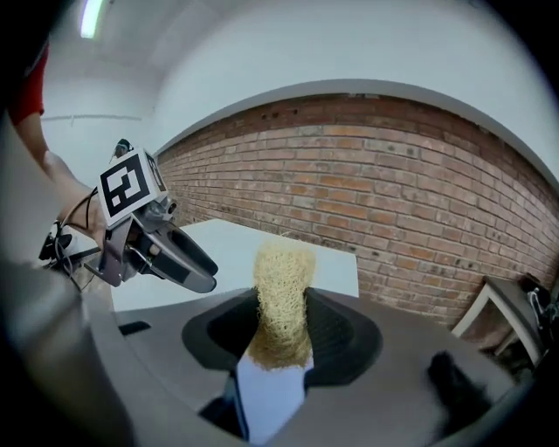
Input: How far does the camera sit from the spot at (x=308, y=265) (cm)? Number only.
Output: 10.0
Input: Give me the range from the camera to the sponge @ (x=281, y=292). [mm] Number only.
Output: 89
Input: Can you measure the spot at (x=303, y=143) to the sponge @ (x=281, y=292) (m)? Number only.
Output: 0.666
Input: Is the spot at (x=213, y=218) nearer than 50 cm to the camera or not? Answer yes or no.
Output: No.
